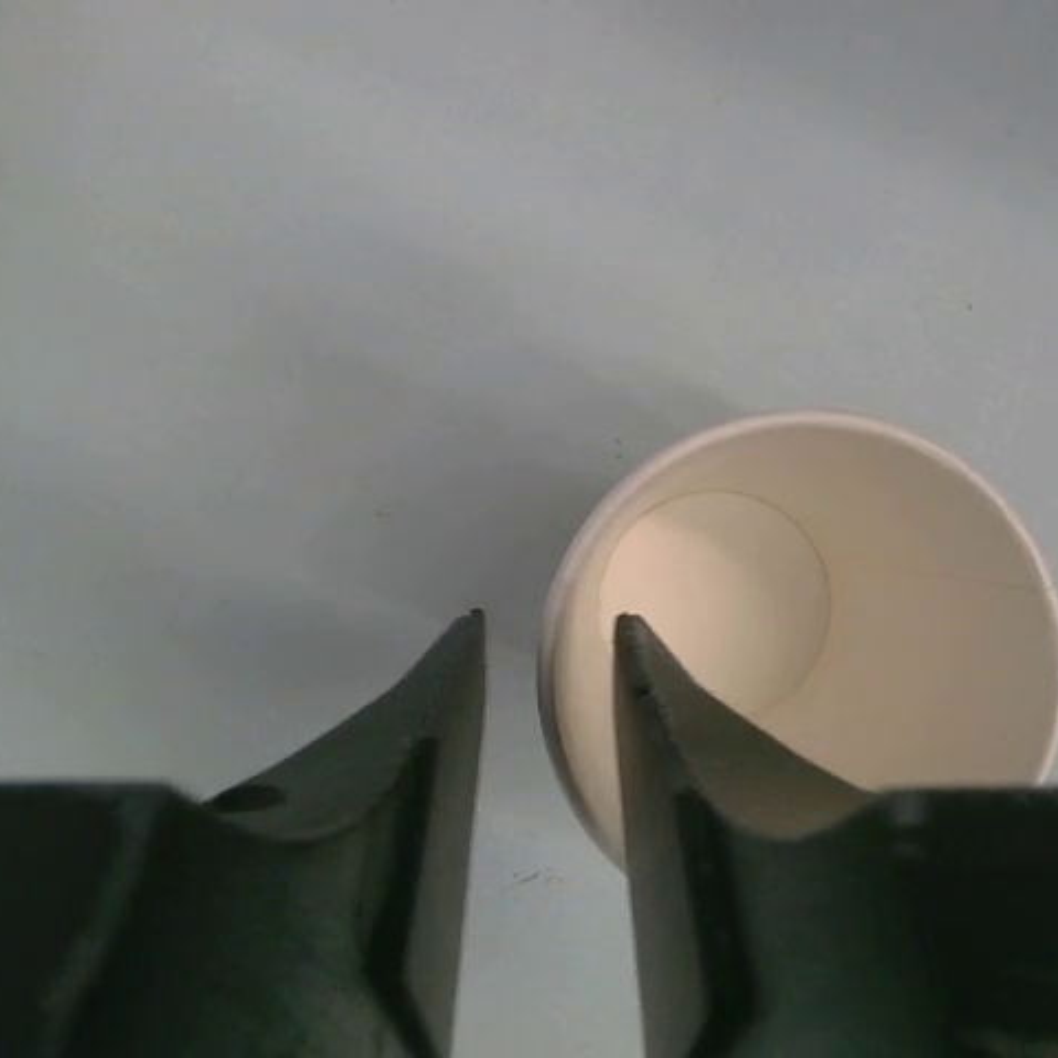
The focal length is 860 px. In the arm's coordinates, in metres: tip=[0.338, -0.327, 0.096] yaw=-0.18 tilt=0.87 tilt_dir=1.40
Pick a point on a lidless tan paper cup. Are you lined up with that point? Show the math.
Lidless tan paper cup: at (829, 571)
Going straight down, the gripper lands at: (545, 637)
Gap right in the image ≈ 0.073 m
Gap up in the image ≈ 0.007 m
Image right, in the arm's axes = (cos(yaw), sin(yaw)) = (cos(-0.18), sin(-0.18)) = (0.984, -0.179)
Image up, in the arm's axes = (-sin(yaw), cos(yaw)) = (0.179, 0.984)
Move = gap right × image right + gap up × image up = 0.073 × (0.984, -0.179) + 0.007 × (0.179, 0.984) = (0.073, -0.006) m
New position = tip + move = (0.338, -0.327) + (0.073, -0.006) = (0.411, -0.333) m
Length of the move = √(0.073² + (-0.006)²) = 0.073 m
Lined up (within 0.02 m)? 0.073 ≥ 0.02, so no
